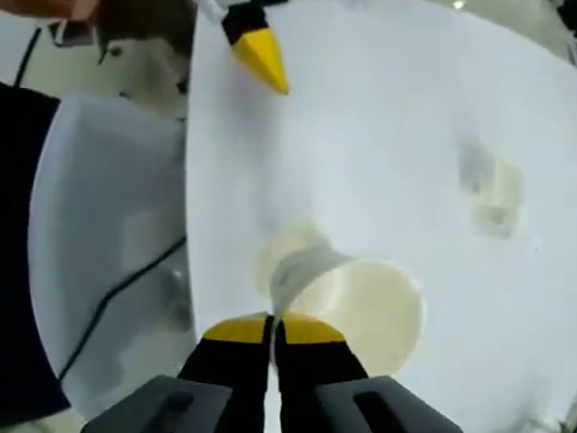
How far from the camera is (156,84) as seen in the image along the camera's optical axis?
1.117 m

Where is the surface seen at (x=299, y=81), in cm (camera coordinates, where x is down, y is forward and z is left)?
(-18.3, 33.6, -1.7)

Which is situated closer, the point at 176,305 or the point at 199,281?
the point at 199,281

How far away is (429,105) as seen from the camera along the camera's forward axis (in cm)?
34.5

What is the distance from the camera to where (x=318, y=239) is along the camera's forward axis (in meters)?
0.327

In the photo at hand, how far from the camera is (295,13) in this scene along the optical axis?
0.343 m

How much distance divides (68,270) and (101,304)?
5.9 centimetres

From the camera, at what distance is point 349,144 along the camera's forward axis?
335 mm

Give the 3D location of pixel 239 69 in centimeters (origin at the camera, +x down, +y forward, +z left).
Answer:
(-20.4, 33.3, 6.6)

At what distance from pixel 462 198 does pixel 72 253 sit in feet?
1.627

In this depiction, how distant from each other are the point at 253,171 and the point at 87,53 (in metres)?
1.714

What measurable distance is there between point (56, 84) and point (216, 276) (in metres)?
1.817

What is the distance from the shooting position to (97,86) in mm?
1109

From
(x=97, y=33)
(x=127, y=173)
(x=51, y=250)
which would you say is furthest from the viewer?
(x=97, y=33)

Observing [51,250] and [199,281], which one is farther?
[199,281]

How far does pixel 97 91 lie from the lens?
1.109 m

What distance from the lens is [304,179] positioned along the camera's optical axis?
330 mm

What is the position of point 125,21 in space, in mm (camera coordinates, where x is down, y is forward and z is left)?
(-566, 528, 470)

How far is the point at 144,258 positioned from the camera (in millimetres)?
297

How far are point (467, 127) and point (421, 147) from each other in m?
0.109

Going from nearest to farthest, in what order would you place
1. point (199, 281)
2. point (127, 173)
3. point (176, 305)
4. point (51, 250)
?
point (51, 250) → point (127, 173) → point (199, 281) → point (176, 305)

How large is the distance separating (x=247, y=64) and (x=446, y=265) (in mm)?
352
